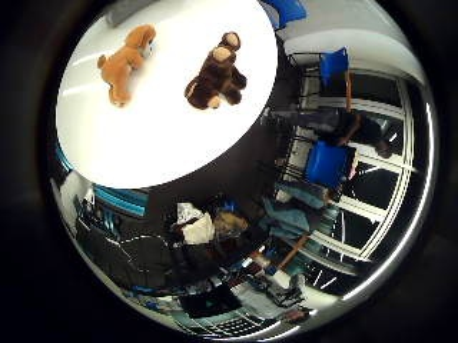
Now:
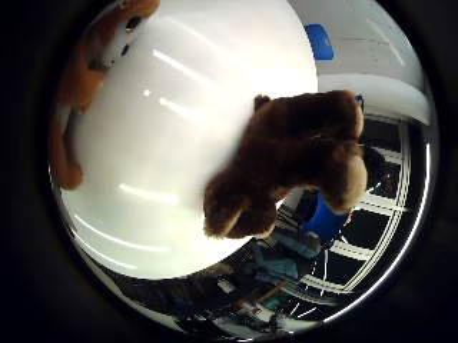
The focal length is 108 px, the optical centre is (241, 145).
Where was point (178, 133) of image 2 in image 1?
[175, 71]
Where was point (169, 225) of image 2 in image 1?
[172, 112]
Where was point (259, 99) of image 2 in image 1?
[210, 53]
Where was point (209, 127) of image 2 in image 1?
[187, 68]
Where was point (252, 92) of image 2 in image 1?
[206, 51]
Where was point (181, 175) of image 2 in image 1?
[177, 86]
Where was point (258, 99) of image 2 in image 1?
[209, 53]
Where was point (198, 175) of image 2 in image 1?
[185, 86]
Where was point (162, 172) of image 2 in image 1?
[170, 85]
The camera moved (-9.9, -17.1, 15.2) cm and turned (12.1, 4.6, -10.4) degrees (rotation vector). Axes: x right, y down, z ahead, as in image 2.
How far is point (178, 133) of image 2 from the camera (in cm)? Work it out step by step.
Match in image 1: (175, 71)
Lens distortion: too large to triangulate
Estimated depth ≈ 10.0 cm
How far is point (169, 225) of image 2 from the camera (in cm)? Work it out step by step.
Match in image 1: (172, 112)
Lens distortion: too large to triangulate
Estimated depth ≈ 10.0 cm
